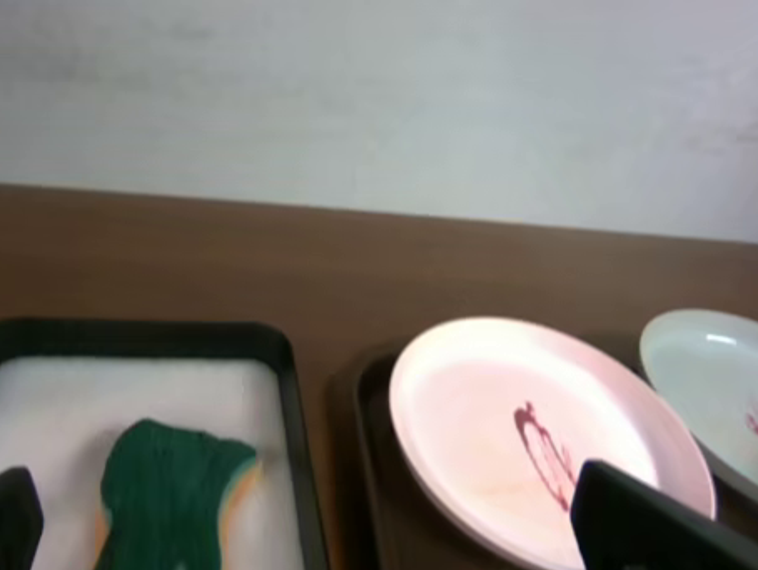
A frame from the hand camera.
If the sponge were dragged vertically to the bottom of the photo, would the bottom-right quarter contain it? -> No.
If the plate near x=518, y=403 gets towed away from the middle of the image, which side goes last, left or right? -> Left.
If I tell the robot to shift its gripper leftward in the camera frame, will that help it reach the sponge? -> Yes.
